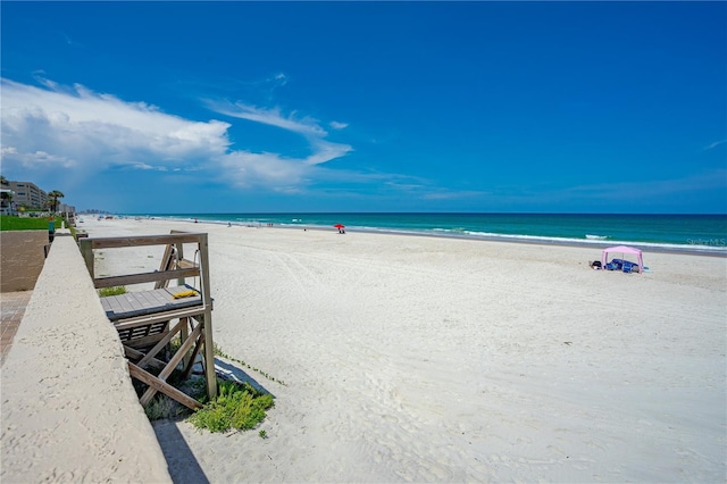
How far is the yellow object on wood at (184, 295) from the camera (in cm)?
456.6
